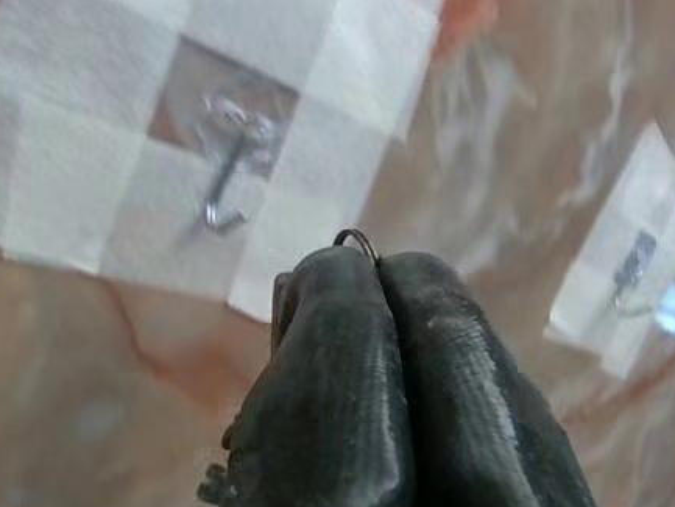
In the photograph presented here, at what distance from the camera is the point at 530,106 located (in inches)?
8.35

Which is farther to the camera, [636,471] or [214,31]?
[636,471]

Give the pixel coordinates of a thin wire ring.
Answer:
(353, 241)

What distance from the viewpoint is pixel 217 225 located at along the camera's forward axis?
158mm

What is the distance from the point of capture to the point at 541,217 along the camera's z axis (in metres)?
0.238

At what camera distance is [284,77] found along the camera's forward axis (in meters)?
0.154

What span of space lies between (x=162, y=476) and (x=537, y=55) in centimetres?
17.4

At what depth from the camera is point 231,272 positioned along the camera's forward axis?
0.166 metres

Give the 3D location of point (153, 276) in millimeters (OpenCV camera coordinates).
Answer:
(-46, 6, 154)

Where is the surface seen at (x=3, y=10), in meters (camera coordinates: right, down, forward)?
(-0.064, -0.046, 0.115)

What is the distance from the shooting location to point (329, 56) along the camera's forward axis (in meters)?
0.159

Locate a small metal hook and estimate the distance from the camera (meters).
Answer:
[222, 175], 0.154 meters

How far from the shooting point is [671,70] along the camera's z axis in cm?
25.5

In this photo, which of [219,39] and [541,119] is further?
[541,119]

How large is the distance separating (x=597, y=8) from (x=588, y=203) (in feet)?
0.248

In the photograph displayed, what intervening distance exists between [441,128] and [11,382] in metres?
0.136

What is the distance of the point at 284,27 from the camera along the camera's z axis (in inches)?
5.86

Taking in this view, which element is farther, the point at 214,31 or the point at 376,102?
the point at 376,102

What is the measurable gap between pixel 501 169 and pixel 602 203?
0.070 meters
